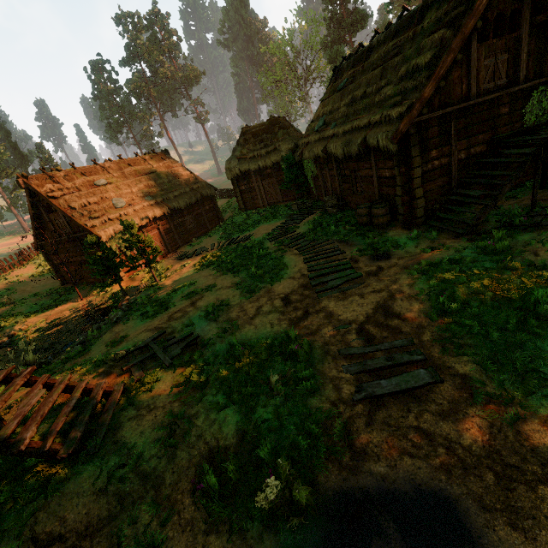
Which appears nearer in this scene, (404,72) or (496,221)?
(496,221)

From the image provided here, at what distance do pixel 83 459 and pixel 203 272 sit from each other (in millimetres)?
9502

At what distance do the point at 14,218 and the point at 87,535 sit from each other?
102512mm

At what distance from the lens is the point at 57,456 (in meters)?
4.60

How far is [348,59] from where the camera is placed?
56.2 feet

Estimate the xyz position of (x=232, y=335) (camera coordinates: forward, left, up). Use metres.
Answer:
(7.38, 1.12, -1.65)

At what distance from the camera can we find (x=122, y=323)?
11.3 meters

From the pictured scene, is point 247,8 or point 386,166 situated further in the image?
point 247,8

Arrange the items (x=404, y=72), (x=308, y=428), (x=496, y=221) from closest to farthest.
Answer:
(x=308, y=428), (x=496, y=221), (x=404, y=72)

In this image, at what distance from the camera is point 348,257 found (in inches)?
387

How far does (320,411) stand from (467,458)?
1881 millimetres

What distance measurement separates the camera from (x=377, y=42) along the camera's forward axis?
1406cm

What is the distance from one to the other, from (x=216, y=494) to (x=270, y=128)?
23.6 meters

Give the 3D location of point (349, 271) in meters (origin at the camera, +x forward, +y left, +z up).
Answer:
(8.63, -2.39, 0.07)

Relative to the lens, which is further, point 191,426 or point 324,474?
point 191,426

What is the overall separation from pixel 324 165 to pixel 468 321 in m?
13.6

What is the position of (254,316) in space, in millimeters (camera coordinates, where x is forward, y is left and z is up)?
(8000, 562, -1237)

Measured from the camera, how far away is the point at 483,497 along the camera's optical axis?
3008mm

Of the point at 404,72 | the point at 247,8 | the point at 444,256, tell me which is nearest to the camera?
the point at 444,256

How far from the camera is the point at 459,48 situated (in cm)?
877

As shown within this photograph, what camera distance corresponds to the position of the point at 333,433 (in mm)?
4008

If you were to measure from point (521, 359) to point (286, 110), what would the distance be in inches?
2896

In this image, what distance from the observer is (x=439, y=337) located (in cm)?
514
